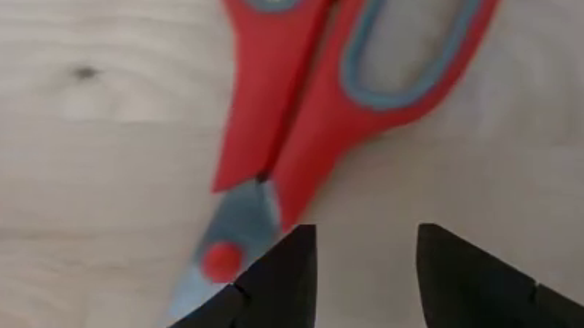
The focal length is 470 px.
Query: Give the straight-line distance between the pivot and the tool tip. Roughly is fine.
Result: 39 mm
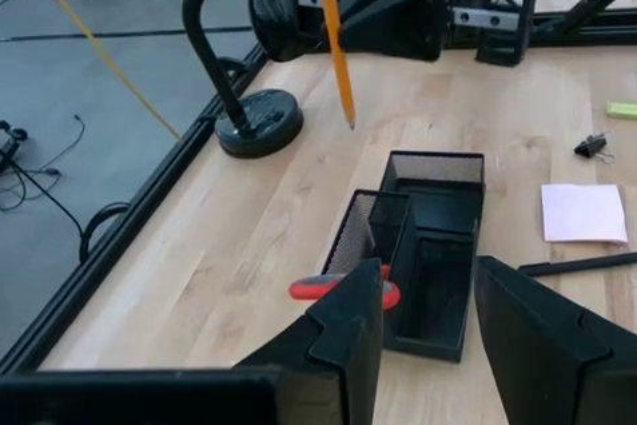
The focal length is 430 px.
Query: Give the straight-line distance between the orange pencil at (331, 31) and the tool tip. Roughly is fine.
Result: 176 mm
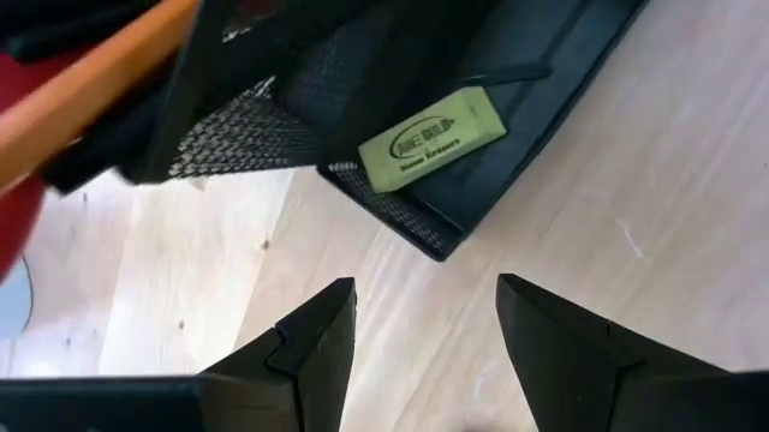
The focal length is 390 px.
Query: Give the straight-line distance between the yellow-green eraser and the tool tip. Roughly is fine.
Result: 55 mm
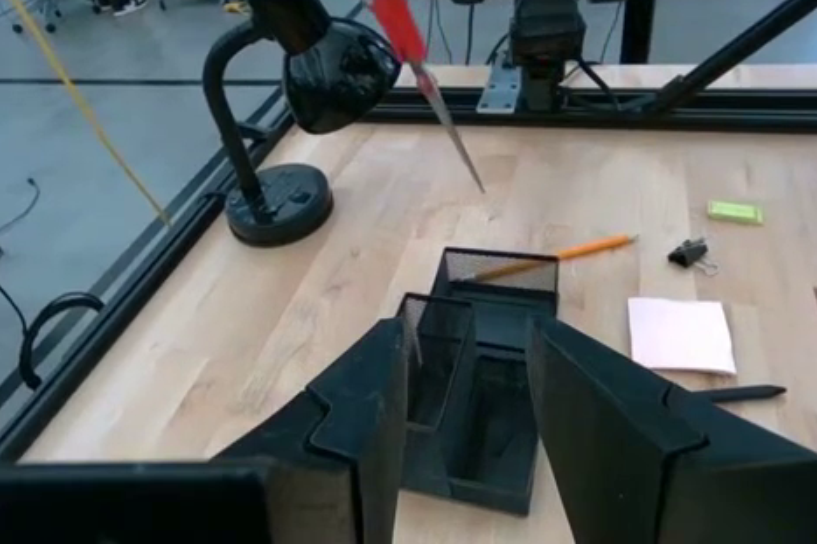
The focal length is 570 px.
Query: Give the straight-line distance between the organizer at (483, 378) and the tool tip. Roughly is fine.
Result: 359 mm
